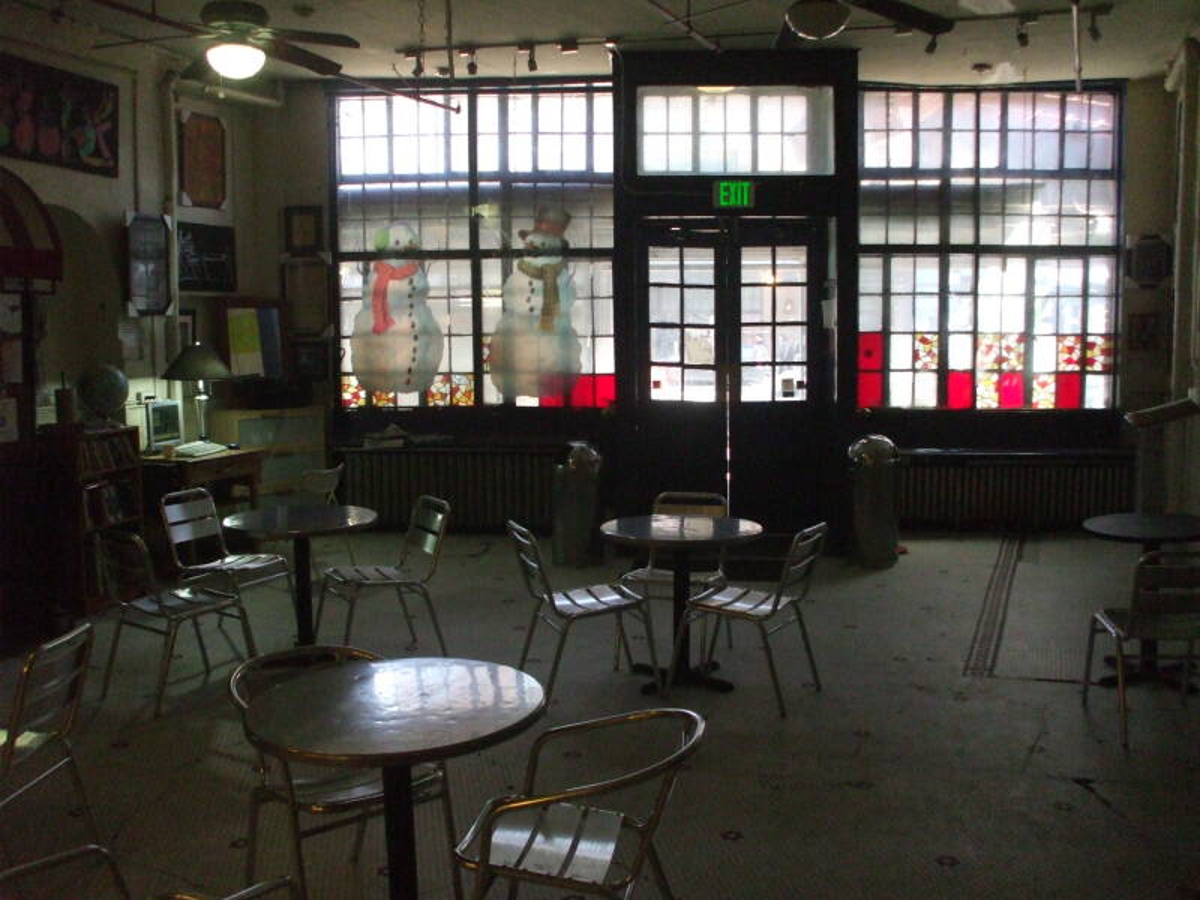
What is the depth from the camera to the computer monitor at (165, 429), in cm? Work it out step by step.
Edge pixels: (160, 399), (160, 452)
Real size parallel to the image plane ≈ 39.8 cm
Size in the image = 452 - 399 = 53 px
Focal length ≈ 1140 px
Distance from the camera = focal length * real size / size in the image = 1140 * 39.8 / 53 = 856.1 cm
